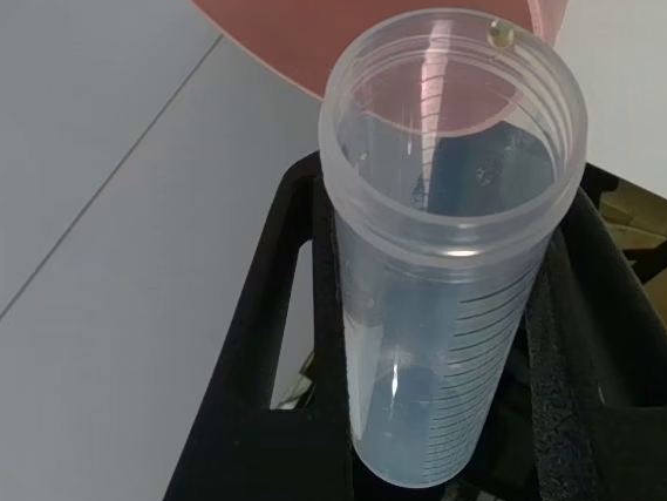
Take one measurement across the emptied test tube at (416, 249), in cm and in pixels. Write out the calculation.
Physical size ~ 3.1 cm
Opposite edges: (336, 258), (550, 235)
Size in the image = sqrt((550 - 336)**2 + (258 - 235)**2) = 215 px
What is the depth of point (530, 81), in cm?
11.1
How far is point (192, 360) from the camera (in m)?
0.559
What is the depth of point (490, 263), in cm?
9.9
